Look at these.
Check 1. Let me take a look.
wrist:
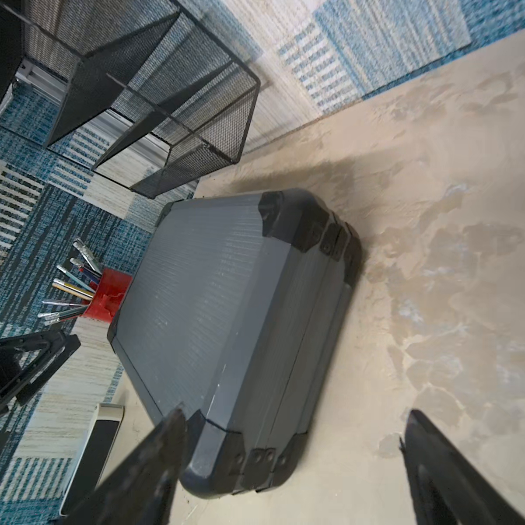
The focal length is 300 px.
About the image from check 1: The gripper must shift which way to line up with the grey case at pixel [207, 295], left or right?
Left
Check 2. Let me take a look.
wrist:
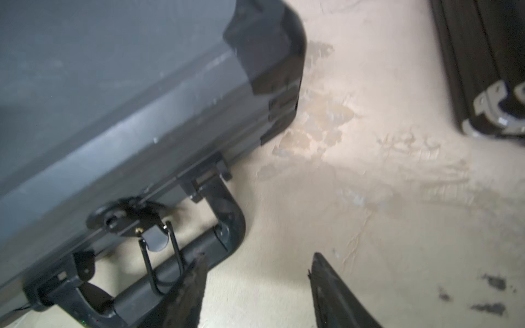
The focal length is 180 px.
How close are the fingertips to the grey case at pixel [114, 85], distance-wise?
4.7 in
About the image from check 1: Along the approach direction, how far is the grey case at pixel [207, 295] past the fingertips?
6.5 in
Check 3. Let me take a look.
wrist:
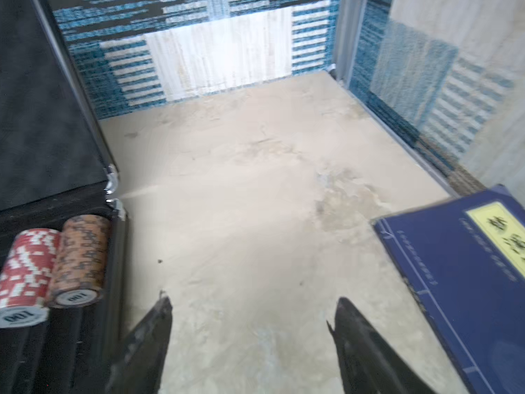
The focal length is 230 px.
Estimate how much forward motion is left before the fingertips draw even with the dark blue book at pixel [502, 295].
2.9 in
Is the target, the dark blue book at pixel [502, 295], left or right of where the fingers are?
Right
